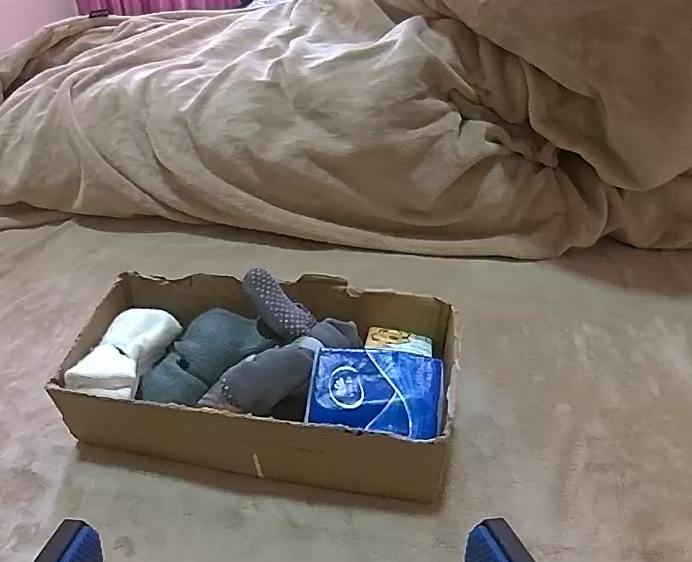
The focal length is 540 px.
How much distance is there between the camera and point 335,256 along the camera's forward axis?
1.795 feet

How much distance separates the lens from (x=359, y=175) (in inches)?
20.52

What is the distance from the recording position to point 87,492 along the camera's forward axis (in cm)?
31.2

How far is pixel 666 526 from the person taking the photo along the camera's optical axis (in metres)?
0.283

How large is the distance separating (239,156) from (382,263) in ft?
0.604

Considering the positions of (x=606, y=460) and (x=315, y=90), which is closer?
(x=606, y=460)

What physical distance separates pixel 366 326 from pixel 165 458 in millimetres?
169

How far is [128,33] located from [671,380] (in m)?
0.924

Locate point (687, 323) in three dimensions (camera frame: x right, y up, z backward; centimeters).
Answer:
(33.9, -2.5, -45.5)

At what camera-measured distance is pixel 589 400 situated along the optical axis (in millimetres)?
376

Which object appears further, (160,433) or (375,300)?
(375,300)

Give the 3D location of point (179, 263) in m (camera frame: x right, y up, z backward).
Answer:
(-0.173, 0.022, -0.547)

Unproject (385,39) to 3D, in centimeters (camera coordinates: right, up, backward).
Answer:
(4.6, 25.5, -52.5)

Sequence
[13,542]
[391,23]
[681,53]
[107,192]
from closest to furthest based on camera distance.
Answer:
[13,542]
[681,53]
[107,192]
[391,23]

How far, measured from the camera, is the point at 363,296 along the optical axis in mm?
376

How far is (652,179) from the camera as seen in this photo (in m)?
0.489

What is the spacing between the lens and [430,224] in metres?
0.545

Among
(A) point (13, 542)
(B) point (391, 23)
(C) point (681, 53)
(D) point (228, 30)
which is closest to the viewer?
(A) point (13, 542)

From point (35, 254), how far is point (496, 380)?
0.547 m

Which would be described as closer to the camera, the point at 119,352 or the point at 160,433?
the point at 160,433

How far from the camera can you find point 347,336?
0.345 metres

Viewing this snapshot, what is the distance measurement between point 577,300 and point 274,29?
563 mm

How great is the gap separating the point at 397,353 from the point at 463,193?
26.8 cm
